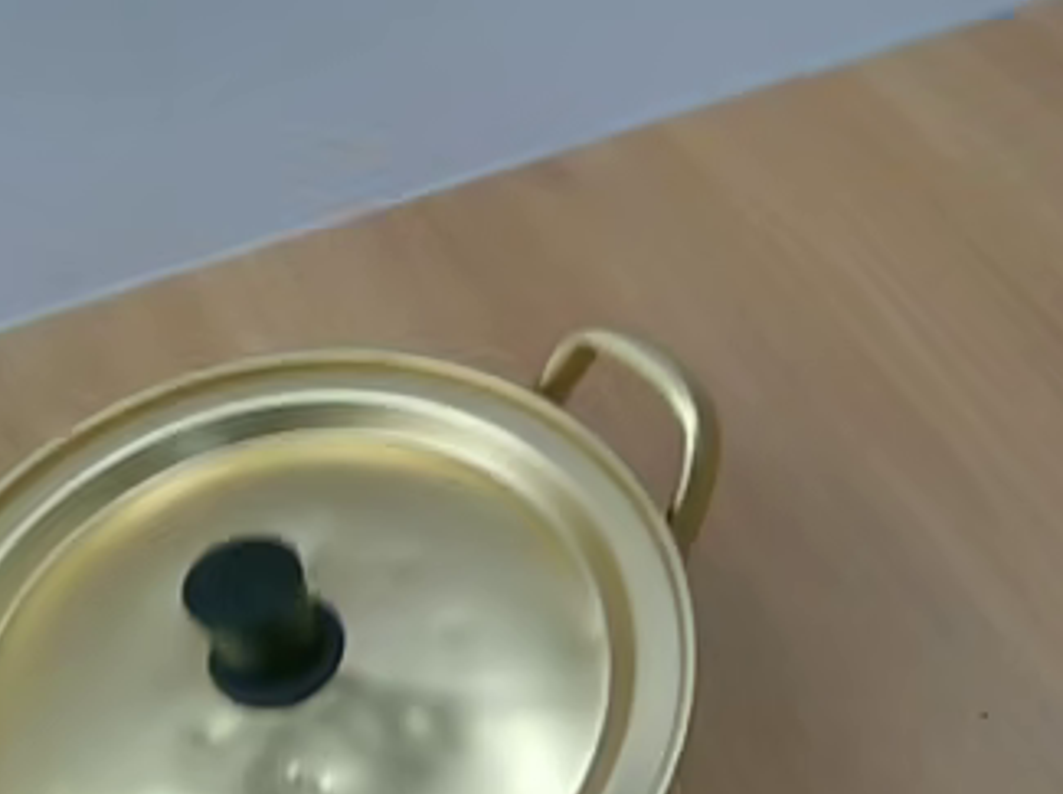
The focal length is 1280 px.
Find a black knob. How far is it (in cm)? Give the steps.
Location: (260, 619)
Endpoints: (236, 541), (296, 704)
Apparent span = √((296 − 236)² + (704 − 541)²) = 174 px
Actual span ≈ 3.3 cm
Distance from the camera = focal length × actual span ÷ apparent span = 1280 × 3.3 ÷ 174 = 24.3 cm
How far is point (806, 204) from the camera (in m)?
0.445
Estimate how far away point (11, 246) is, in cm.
40.1
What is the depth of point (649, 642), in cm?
25.9
